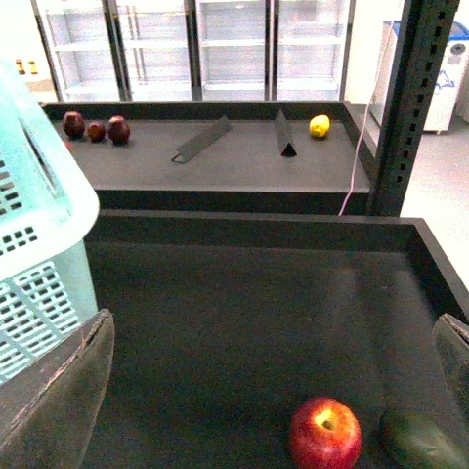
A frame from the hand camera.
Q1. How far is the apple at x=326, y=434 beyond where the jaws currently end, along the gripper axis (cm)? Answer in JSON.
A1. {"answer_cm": 18.3}

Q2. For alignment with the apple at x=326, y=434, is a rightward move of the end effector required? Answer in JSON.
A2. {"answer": true}

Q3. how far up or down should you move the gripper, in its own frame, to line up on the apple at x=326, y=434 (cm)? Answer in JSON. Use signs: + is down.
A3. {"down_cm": 32.6}

